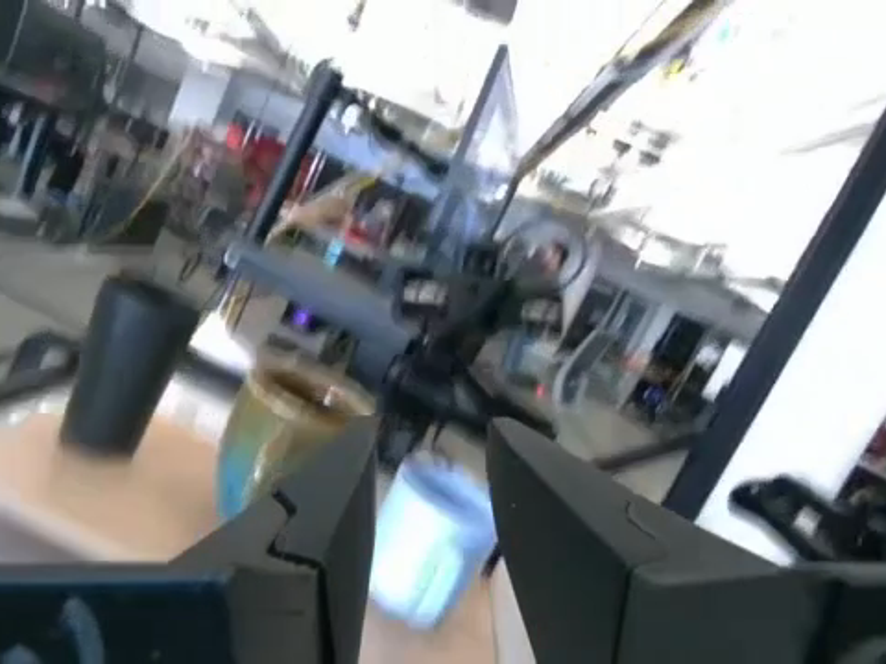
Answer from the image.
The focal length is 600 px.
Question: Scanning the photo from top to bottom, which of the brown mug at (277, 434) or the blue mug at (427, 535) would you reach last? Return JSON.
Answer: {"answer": "the blue mug"}

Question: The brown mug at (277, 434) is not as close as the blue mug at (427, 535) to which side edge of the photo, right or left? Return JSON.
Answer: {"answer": "right"}

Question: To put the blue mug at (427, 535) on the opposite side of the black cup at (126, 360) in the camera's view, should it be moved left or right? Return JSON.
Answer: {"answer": "left"}

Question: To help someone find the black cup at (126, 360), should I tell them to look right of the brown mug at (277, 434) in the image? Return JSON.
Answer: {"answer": "no"}

